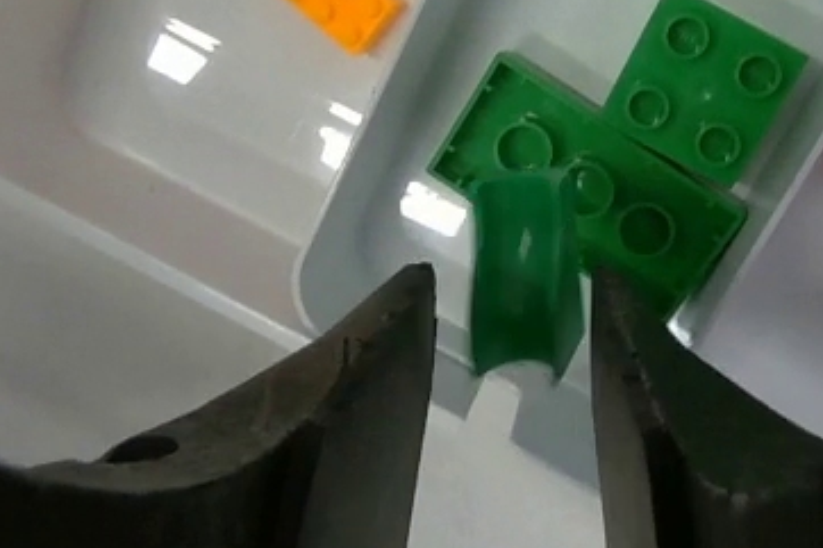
Is the green brick near 708,80 more or less of a hazard to an arm working on the left side of the view than to one on the right?
less
If every pixel's x is replaced by the image width minus x, which side of the small green lego near 526,244 does the green brick near 708,80 land on, left or right?
left
